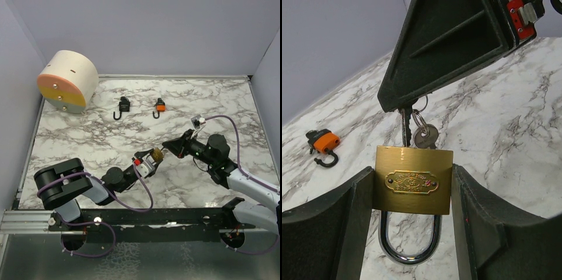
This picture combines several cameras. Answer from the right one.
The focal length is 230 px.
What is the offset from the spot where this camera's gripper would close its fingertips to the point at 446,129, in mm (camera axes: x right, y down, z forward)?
(47, -38, 241)

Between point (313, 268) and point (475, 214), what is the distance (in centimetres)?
5.5

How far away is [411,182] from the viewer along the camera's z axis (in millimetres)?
136

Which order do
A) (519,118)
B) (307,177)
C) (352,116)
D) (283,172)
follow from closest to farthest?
1. (519,118)
2. (307,177)
3. (283,172)
4. (352,116)

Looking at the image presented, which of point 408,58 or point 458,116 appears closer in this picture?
point 408,58

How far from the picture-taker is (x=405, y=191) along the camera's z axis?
135 millimetres

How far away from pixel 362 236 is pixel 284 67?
605 millimetres

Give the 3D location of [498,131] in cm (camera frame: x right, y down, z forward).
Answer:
(11.8, -1.4, 35.2)

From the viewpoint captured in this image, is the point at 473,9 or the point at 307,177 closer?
the point at 473,9

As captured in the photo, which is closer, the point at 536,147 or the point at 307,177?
the point at 536,147

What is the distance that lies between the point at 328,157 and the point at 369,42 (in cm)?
46.2

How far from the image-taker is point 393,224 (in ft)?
0.930

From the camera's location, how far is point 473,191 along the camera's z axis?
98 millimetres

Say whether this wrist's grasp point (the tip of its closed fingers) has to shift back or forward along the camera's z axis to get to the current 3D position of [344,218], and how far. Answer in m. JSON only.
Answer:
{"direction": "back", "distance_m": 0.059}

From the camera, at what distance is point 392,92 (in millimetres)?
142

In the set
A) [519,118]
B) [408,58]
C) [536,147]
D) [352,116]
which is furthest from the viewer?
[352,116]

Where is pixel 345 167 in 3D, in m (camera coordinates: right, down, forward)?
(-0.130, 0.047, 0.391)

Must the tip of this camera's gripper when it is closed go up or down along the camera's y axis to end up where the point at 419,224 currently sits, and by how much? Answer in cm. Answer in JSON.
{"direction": "down", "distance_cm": 8.1}

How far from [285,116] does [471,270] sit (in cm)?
65.8

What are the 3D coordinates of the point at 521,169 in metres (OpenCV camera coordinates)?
(0.127, 0.038, 0.290)

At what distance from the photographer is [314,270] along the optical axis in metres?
0.067

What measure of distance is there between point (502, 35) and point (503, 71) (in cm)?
39.0

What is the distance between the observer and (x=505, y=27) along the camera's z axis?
0.119 meters

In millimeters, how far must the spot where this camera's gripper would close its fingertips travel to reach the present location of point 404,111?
39

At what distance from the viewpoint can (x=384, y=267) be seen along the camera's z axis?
0.811 feet

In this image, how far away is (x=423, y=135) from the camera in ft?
0.516

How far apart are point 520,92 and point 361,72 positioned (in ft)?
1.605
